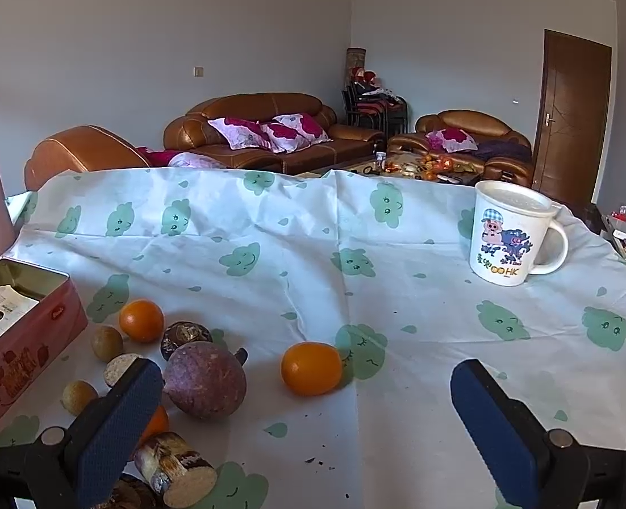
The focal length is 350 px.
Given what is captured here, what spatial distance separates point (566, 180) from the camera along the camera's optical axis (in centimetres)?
327.2

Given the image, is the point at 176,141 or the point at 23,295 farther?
the point at 176,141

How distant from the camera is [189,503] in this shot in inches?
5.40

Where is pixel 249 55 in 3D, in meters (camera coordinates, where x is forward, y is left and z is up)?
(2.994, 0.617, 1.955)

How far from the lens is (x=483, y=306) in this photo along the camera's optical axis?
31.1cm

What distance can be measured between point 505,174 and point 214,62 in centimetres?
284.9

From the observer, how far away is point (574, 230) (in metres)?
0.350

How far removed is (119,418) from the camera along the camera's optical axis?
0.076 m

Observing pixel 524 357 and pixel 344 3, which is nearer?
pixel 524 357

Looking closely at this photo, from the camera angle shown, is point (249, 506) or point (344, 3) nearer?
point (249, 506)

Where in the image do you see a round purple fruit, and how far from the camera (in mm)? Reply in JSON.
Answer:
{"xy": [204, 379], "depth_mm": 172}

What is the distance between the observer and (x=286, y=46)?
10.915 ft

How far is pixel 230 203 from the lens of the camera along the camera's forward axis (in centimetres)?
45.1

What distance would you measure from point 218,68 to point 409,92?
246.2cm

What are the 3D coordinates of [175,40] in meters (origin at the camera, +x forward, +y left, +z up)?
(2.338, 1.125, 1.783)

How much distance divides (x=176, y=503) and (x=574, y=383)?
29.0 centimetres

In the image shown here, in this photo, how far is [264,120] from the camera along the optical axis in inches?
117.08

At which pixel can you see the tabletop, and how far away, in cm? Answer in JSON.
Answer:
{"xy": [415, 324], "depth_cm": 28.4}

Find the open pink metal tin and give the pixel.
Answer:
[0,364]

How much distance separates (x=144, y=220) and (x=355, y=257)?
29.5 centimetres
